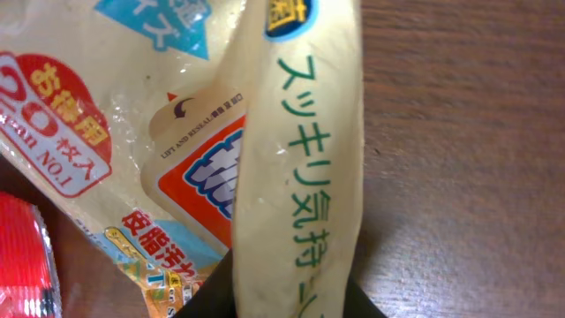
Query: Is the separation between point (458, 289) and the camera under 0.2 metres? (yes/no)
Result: yes
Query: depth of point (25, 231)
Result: 10.7 centimetres.
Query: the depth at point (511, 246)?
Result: Maybe 11.3 centimetres.
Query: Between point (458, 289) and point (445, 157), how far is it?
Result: The distance is about 5.4 centimetres.
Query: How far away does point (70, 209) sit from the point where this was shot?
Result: Point (70, 209) sits about 9.2 centimetres away.
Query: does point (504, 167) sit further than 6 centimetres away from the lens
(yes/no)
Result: yes
